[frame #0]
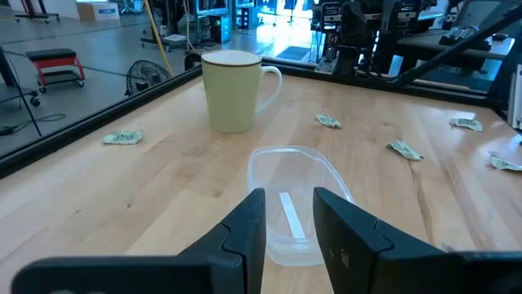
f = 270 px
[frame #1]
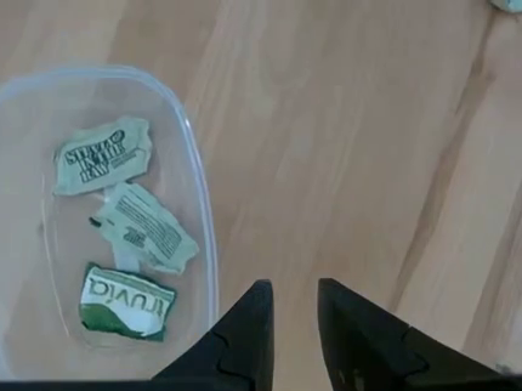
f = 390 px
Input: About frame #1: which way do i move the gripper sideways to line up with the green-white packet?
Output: Left.
